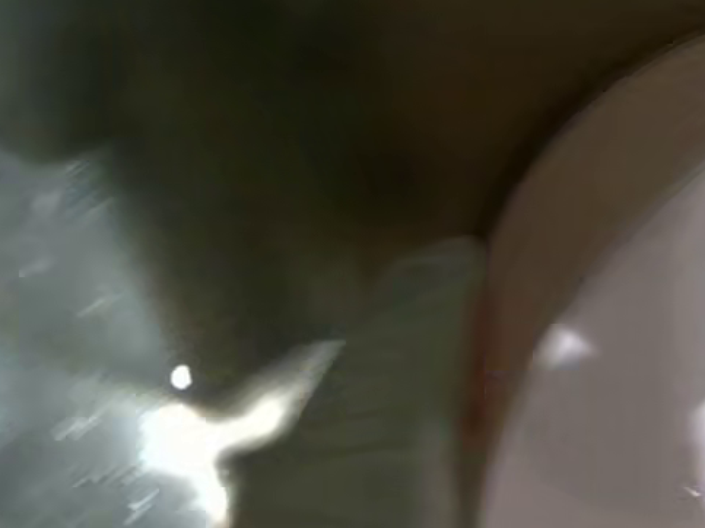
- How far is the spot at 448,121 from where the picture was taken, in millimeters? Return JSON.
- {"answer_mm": 138}
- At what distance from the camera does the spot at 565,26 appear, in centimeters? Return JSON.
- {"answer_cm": 13}
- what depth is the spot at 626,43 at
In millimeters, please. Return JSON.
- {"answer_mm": 135}
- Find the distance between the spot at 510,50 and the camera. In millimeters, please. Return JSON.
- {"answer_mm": 134}
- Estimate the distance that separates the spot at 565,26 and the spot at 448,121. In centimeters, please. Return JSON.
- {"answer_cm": 2}
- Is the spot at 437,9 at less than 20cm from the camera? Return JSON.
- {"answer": true}
